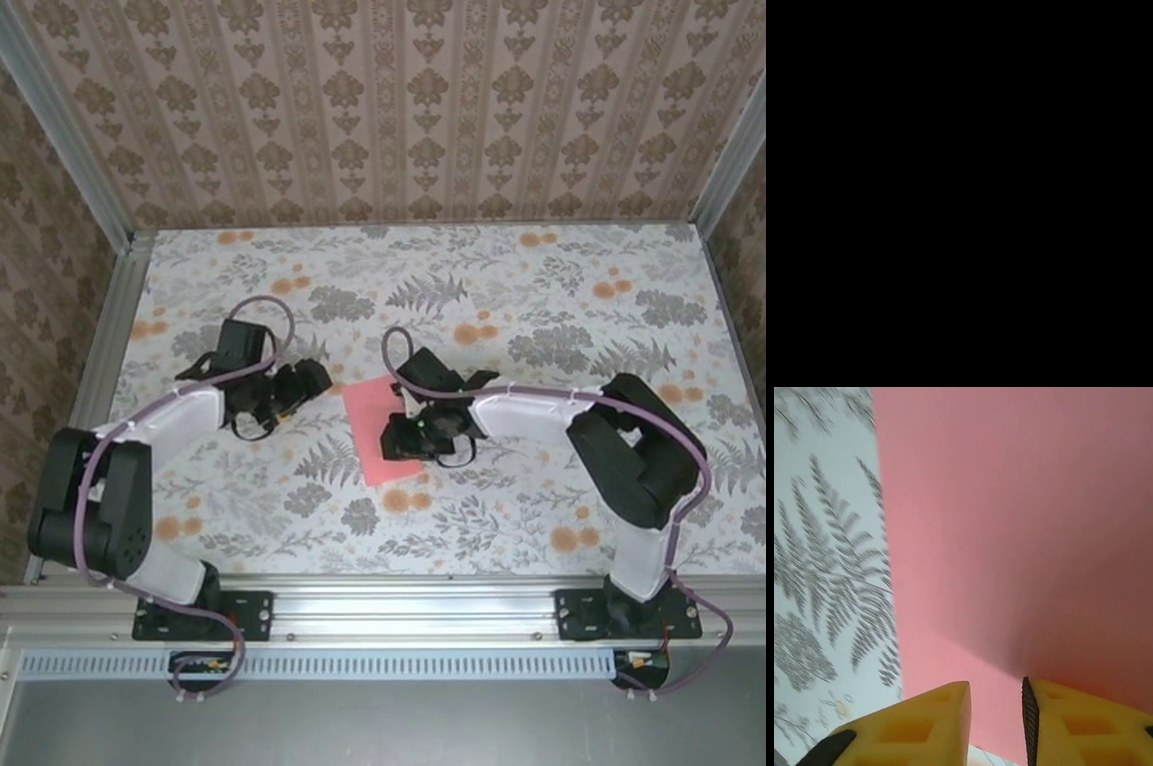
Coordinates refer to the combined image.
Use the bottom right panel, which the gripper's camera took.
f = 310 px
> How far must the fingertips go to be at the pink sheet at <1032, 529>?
50 millimeters
